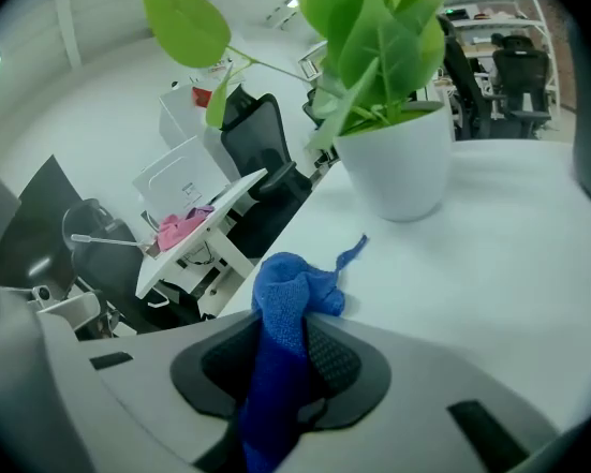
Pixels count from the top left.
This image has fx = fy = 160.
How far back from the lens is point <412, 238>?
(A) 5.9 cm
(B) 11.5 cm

(B) 11.5 cm

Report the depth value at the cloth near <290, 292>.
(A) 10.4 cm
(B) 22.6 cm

(A) 10.4 cm

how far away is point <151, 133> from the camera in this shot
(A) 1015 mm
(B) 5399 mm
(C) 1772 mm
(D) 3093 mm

(A) 1015 mm

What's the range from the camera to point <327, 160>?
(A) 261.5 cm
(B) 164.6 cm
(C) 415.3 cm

(A) 261.5 cm

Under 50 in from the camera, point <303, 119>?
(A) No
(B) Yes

(A) No

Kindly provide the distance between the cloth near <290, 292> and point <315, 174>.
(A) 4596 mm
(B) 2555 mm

(B) 2555 mm

